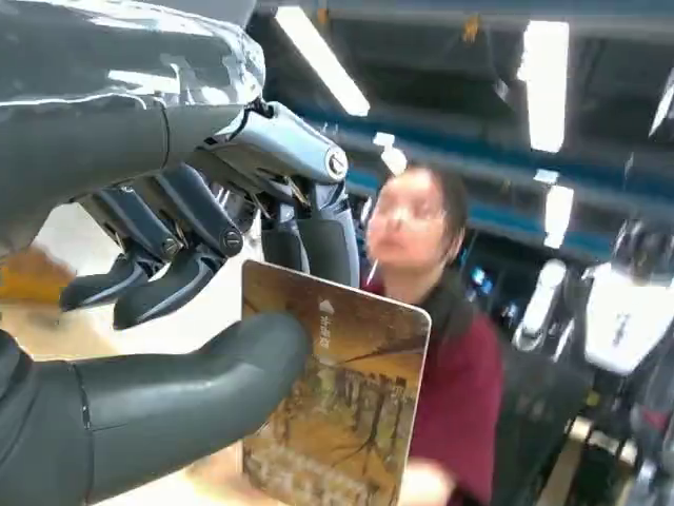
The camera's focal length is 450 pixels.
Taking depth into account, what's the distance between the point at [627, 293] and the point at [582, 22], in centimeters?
The vector from the point at [627, 293] to the point at [582, 22] has a length of 138 centimeters.

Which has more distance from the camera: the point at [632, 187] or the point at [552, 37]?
Seen from the camera, of the point at [552, 37] and the point at [632, 187] the further one is the point at [632, 187].

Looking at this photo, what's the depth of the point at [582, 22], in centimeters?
Looking through the camera, the point at [582, 22] is about 223 centimeters away.

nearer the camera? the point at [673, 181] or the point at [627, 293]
Comparing the point at [673, 181] with the point at [627, 293], the nearer to the camera is the point at [627, 293].

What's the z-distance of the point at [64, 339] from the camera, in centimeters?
From the viewpoint of this photo, the point at [64, 339] is 70 centimeters away.

